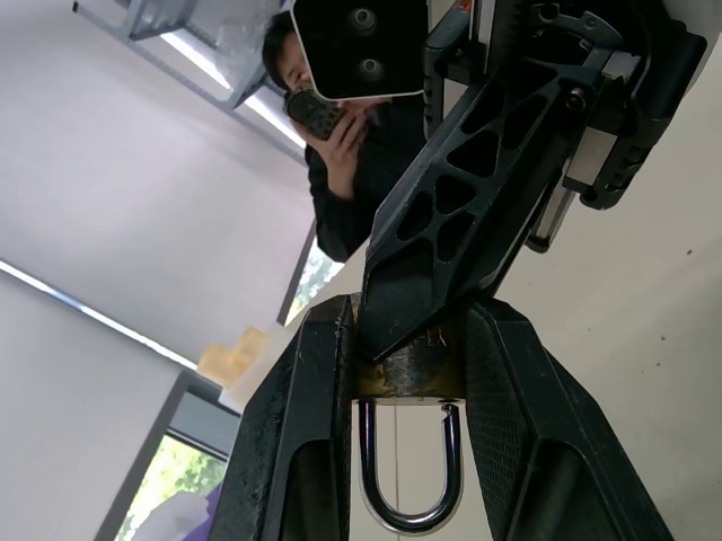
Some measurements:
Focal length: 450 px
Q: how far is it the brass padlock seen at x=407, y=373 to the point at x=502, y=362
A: From the brass padlock seen at x=407, y=373 to the point at x=502, y=362 it is 0.023 metres.
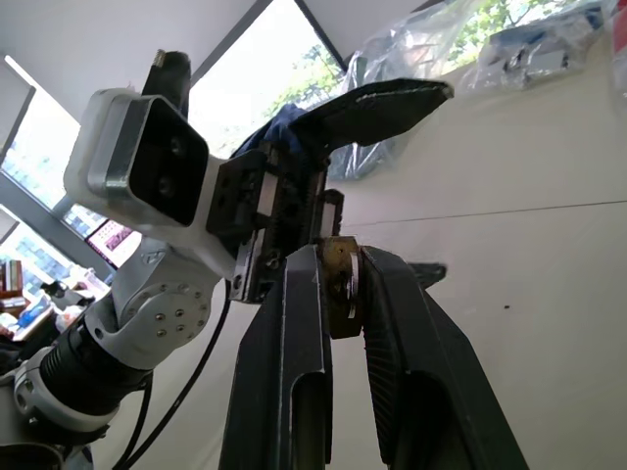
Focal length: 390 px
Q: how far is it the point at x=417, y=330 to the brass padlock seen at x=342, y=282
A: From the point at x=417, y=330 to the brass padlock seen at x=342, y=282 it is 0.028 metres.
